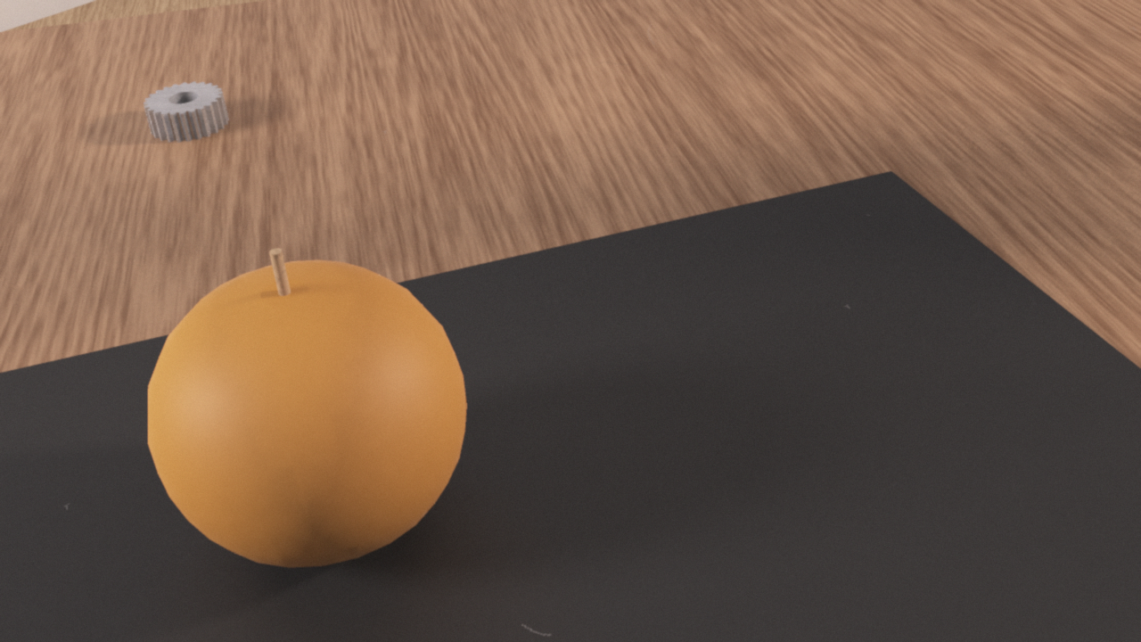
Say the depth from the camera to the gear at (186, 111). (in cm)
45.5 cm

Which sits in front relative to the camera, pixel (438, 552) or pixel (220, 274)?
pixel (438, 552)

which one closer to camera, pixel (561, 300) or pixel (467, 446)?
pixel (467, 446)

